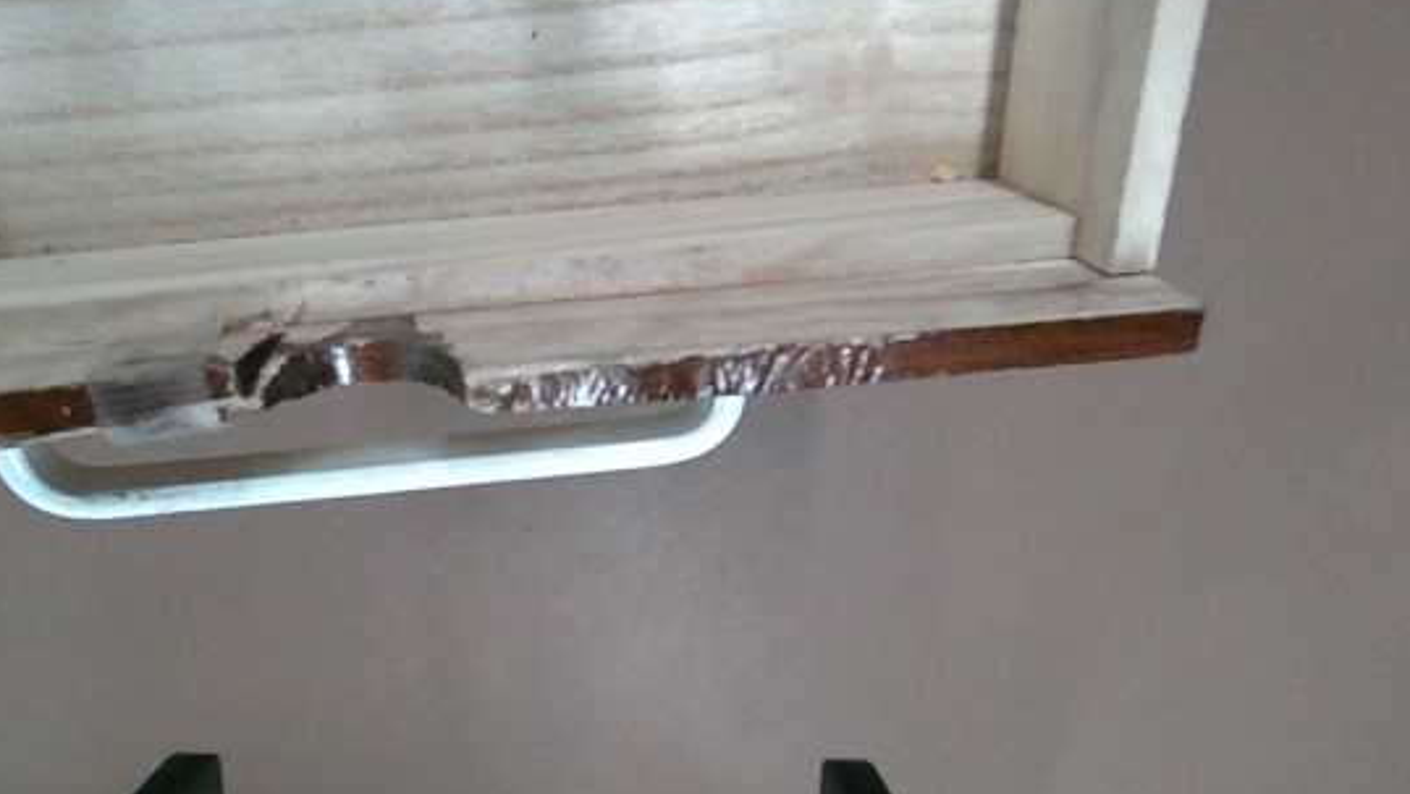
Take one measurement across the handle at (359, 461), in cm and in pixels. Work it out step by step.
Actual span: about 15.7 cm
Edges: (8, 486), (727, 436)
Span in pixels = sqrt((727 - 8)^2 + (486 - 436)^2) = 721 px
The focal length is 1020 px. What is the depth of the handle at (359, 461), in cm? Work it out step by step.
Depth = focal length * actual span / span in pixels = 1020 * 15.7 / 721 = 22.2 cm
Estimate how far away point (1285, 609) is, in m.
0.45
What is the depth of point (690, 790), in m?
0.45
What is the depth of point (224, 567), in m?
0.39
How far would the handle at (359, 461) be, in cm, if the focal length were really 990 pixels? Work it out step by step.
Depth = focal length * actual span / span in pixels = 990 * 15.7 / 721 = 21.6 cm
